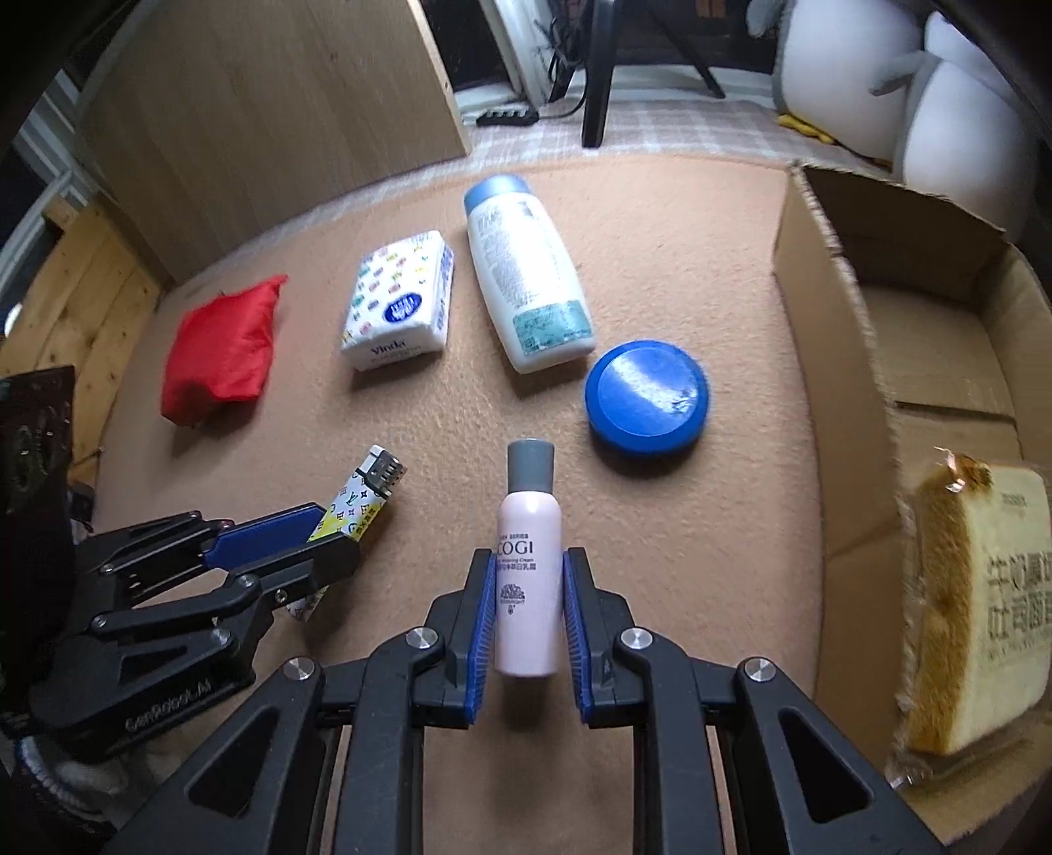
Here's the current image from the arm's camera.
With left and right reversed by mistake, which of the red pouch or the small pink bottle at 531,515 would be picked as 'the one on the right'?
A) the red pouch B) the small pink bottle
A) the red pouch
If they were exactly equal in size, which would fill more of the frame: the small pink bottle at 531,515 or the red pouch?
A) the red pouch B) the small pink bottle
B) the small pink bottle
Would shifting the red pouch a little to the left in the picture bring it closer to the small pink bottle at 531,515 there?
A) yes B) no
B) no
